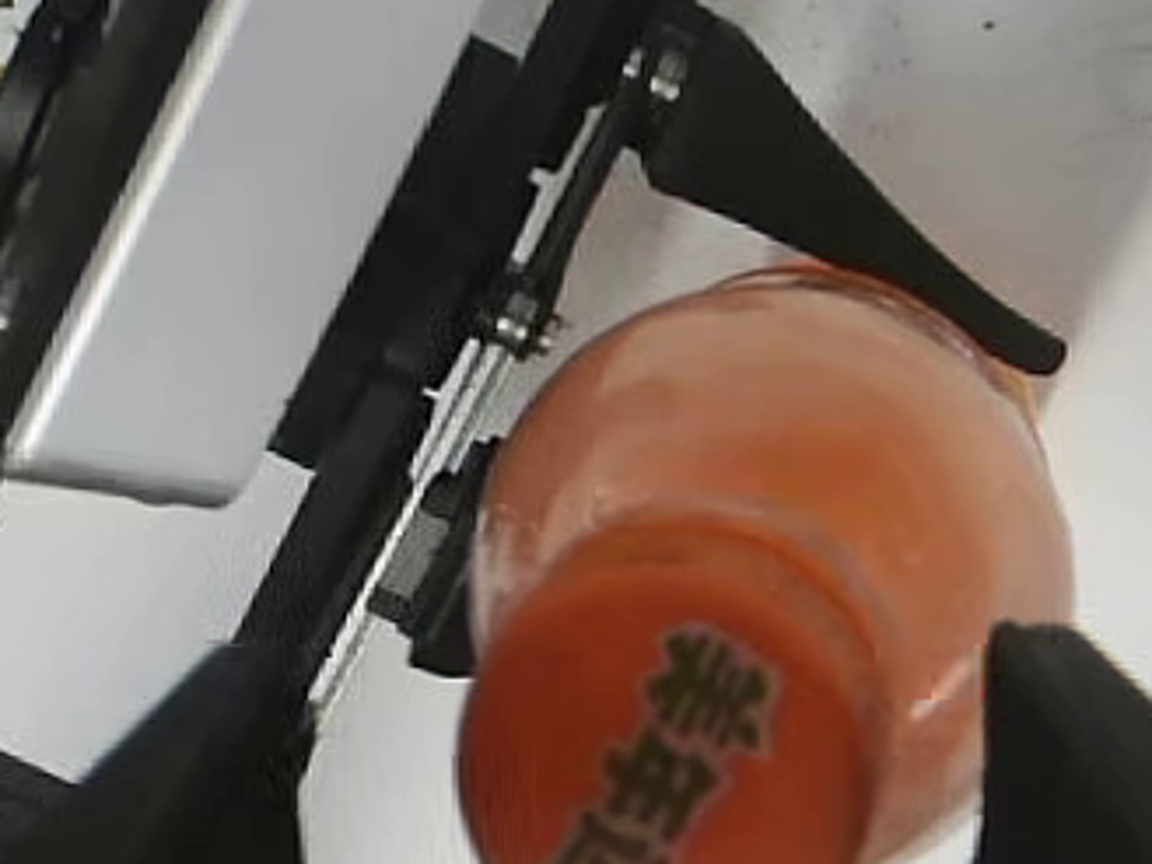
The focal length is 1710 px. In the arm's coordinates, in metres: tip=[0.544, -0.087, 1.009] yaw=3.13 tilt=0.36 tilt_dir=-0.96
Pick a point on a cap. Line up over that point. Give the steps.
Cap: at (670, 750)
Going straight down, the gripper lands at: (642, 772)
Offset right in the image ≈ 0.004 m
Offset up in the image ≈ 0.005 m
Image right, in the arm's axes = (cos(yaw), sin(yaw)) = (cos(3.13), sin(3.13)) = (-1.000, 0.012)
Image up, in the arm's axes = (-sin(yaw), cos(yaw)) = (-0.012, -1.000)
Move = offset right * image right + offset up * image up = 0.004 * (-1.000, 0.012) + 0.005 * (-0.012, -1.000) = (-0.004, -0.005) m
New position = tip + move = (0.544, -0.087) + (-0.004, -0.005) = (0.540, -0.092) m
Length of the move = sqrt((-0.004)^2 + (-0.005)^2) = 0.006 m
Already lined up (within 0.02 m)? 0.006 < 0.02, so yes
